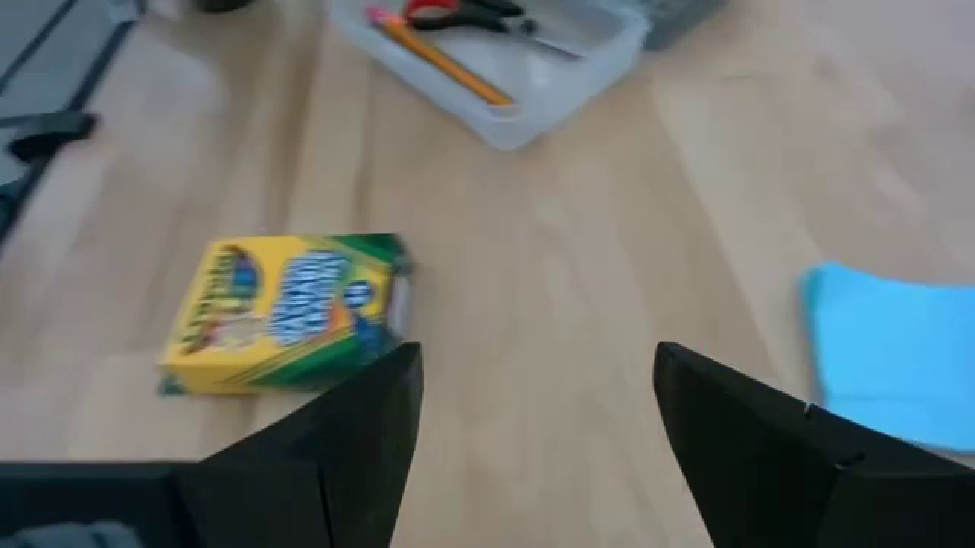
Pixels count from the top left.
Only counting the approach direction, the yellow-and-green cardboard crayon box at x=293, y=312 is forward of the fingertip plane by 10.7 cm.
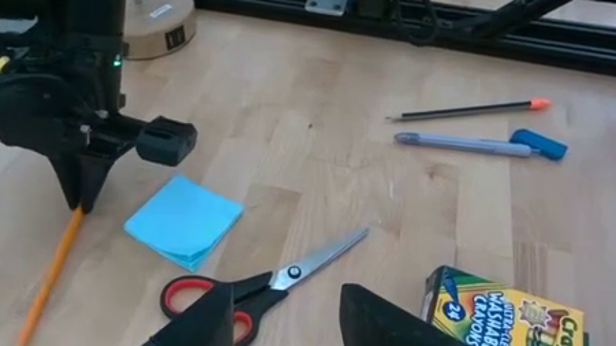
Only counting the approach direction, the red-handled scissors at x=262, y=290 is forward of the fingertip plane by 21.3 cm.
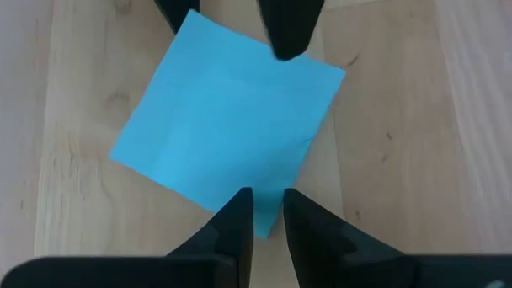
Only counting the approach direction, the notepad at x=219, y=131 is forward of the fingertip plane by 0.9 cm.
